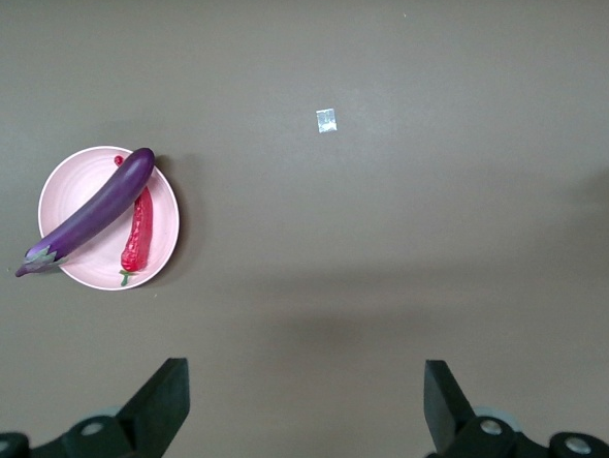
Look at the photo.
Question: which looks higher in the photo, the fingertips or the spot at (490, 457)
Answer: the fingertips

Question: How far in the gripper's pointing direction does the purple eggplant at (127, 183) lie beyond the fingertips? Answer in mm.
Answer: 350

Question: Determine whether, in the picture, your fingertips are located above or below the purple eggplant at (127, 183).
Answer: below

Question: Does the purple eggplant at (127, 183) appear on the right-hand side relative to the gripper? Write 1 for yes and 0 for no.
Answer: 0

